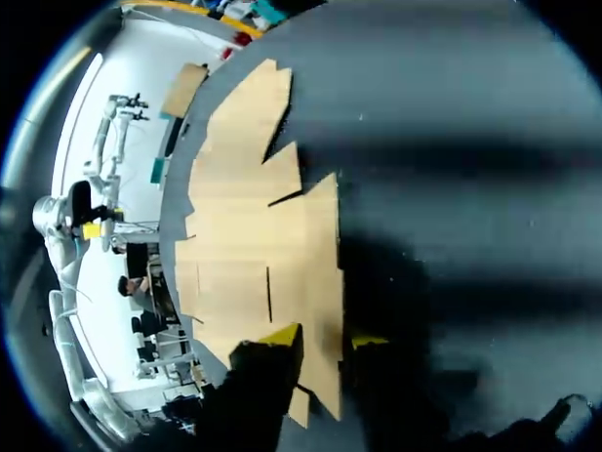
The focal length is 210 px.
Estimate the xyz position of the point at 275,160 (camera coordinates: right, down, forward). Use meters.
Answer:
(-0.021, -0.054, 0.163)

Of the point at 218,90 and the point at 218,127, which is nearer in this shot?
the point at 218,127

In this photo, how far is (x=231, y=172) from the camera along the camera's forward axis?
21.8 cm

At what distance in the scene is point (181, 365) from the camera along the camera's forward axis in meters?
2.482

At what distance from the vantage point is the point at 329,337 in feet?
0.360

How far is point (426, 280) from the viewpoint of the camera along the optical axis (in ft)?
0.266

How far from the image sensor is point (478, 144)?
66 millimetres

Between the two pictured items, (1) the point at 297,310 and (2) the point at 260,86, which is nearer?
(1) the point at 297,310

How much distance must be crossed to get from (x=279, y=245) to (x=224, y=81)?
0.424 metres

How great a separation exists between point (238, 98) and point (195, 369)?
11.132 feet

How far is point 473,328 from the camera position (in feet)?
0.196

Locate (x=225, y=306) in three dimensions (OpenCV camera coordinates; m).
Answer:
(-0.087, 0.088, 0.208)

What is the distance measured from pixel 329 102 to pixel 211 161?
0.681 feet

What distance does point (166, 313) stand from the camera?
1.954m

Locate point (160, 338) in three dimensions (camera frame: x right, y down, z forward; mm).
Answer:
(-2609, 1903, 2625)

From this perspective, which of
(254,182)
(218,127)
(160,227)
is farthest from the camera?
(160,227)

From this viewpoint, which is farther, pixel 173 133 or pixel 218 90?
pixel 173 133

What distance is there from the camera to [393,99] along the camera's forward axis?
0.328ft

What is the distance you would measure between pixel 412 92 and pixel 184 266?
0.395 metres

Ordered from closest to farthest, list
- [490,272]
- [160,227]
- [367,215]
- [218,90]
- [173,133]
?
[490,272] < [367,215] < [218,90] < [160,227] < [173,133]

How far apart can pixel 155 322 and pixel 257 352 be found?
9.486ft

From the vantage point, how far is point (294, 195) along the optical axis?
0.146 meters

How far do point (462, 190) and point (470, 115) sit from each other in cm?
4.5
